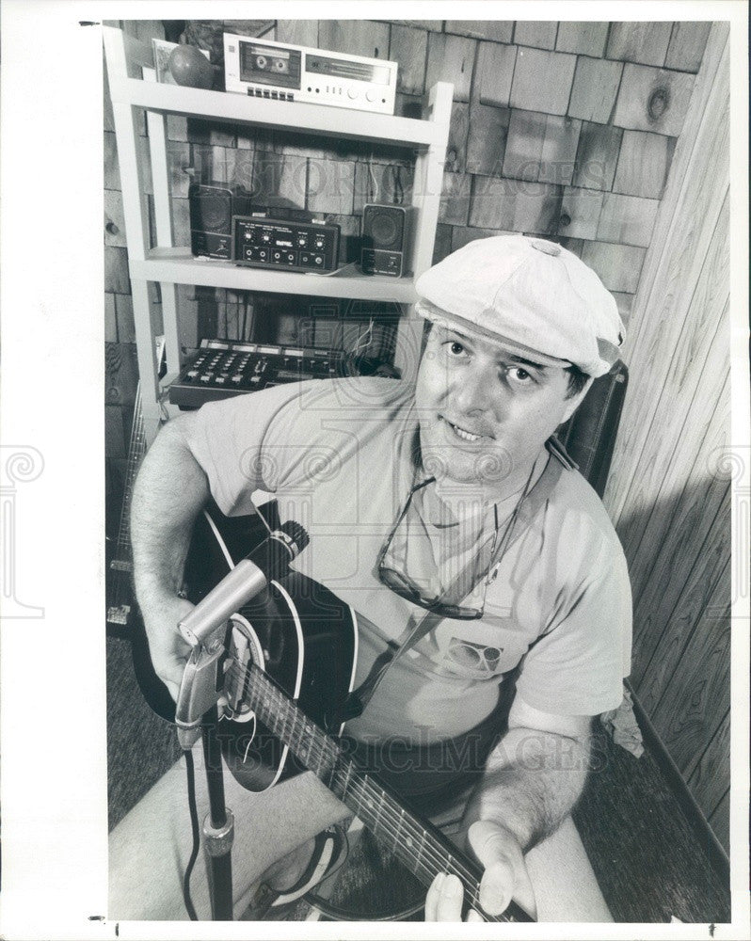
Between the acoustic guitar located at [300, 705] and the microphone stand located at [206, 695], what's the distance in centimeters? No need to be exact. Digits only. 12
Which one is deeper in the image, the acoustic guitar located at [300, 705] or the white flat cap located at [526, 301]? acoustic guitar
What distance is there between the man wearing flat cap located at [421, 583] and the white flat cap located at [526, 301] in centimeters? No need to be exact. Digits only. 34
